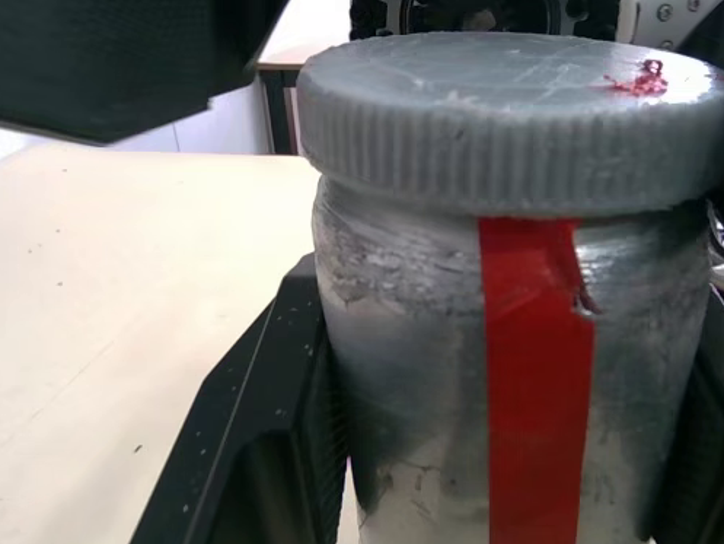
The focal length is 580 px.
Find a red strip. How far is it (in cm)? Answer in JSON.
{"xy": [538, 334], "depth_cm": 5.6}
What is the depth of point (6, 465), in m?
0.273
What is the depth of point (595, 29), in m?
0.110
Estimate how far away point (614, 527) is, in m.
0.067
